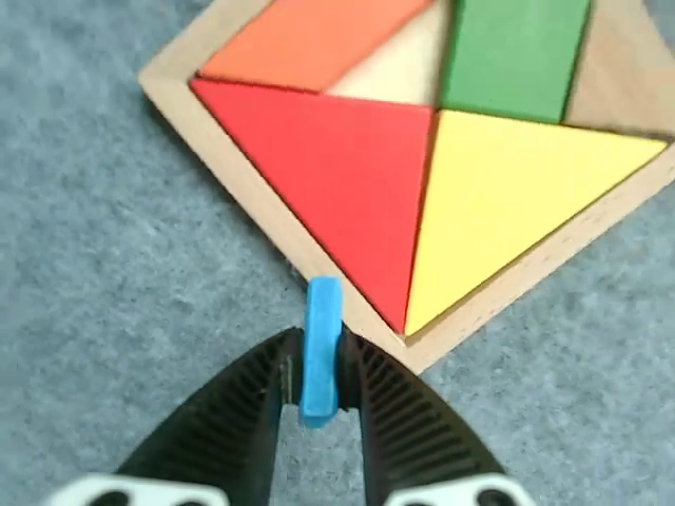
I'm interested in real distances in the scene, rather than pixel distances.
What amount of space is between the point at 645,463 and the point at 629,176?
10.7cm

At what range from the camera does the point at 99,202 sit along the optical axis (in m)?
0.147

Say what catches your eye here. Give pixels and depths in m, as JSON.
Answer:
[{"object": "square wooden tray", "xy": [263, 216], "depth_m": 0.143}]

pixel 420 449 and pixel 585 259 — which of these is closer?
pixel 420 449

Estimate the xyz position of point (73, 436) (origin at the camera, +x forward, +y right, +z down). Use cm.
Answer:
(16.4, -9.5, 6.3)

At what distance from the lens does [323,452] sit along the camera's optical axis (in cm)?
16.8

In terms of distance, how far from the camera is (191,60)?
13.2cm

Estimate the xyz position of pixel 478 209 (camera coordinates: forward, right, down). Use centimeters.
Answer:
(14.3, 3.9, -1.3)

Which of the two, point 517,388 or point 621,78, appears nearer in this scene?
point 621,78

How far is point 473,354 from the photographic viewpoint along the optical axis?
6.39 inches

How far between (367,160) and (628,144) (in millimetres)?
77

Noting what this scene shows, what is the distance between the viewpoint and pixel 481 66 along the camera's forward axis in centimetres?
13.2

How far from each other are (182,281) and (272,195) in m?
0.042

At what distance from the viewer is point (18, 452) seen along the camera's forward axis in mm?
165

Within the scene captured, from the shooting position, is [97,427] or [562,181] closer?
[562,181]

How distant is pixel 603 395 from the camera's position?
16.7 centimetres

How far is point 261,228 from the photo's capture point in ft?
0.495
